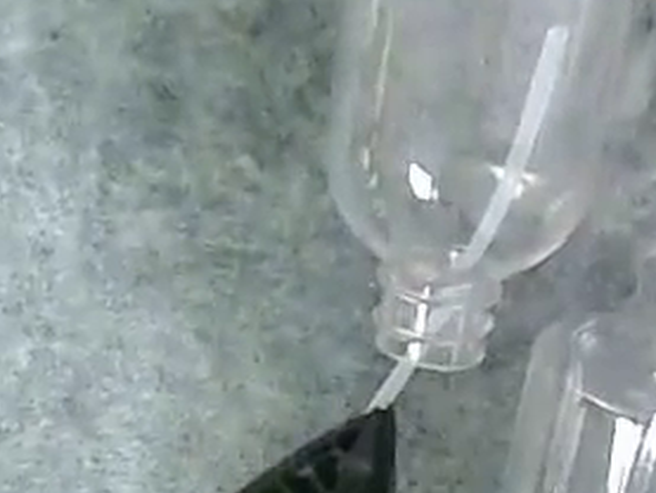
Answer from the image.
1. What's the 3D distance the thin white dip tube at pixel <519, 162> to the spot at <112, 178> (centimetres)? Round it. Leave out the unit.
8
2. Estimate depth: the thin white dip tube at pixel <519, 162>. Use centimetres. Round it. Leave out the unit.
19
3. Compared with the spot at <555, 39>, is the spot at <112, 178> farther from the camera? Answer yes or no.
Yes
